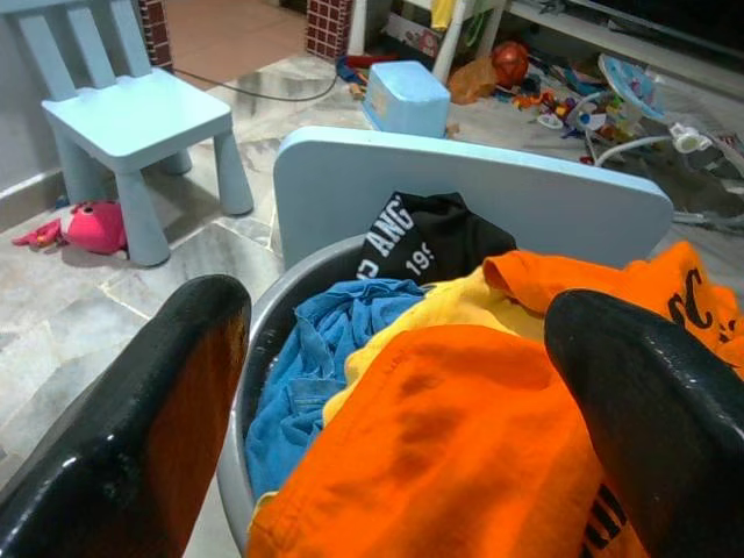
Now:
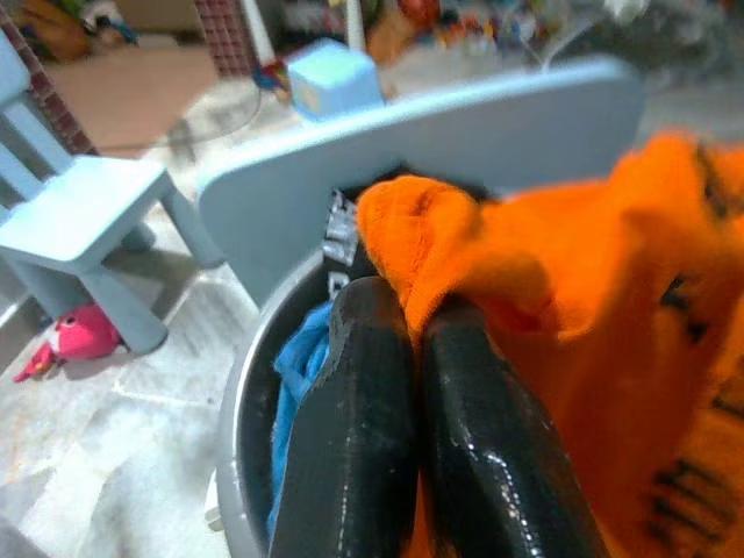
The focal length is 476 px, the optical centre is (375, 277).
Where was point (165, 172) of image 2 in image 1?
[229, 114]
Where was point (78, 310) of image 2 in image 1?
[97, 204]
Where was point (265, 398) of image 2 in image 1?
[276, 335]
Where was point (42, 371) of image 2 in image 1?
[42, 244]
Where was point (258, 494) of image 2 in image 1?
[246, 406]
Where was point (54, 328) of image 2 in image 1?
[69, 210]
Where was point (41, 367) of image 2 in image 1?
[42, 241]
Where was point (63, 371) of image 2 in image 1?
[60, 252]
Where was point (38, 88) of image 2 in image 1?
out of view
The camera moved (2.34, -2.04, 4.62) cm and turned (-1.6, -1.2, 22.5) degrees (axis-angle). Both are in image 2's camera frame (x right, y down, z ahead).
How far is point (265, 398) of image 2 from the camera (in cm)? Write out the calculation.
Same point in image 1: (276, 335)
Lens distortion: small
Corrected for the turn = (276, 335) rotated by (1.6, 1.2, -22.5) degrees = (313, 353)
Disparity in x = 313 - 265 = 48 px
Pixels from centre = 313 - 375 = -62 px
Depth = (focal length × move right - pixels from centre × move ahead) / disparity = (476 × 2.34 - (-62) × 4.62) / 48 = (1113.84 - (-286.44)) / 48 = 1400.28 / 48 = 29.2 cm
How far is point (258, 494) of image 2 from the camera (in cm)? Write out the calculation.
Same point in image 1: (246, 406)
Lens distortion: small
Corrected for the turn = (246, 406) rotated by (1.6, 1.2, -22.5) degrees = (313, 429)
Disparity in y = 429 - 494 = -65 px
Pixels from centre = 429 - 277 = 152 px
Depth = (focal length × move down - pixels from centre × move ahead) / disparity = (476 × (-2.04) - 152 × 4.62) / (-65) = (-971.04 - 702.24) / (-65) = -1673.28 / (-65) = 25.7 cm
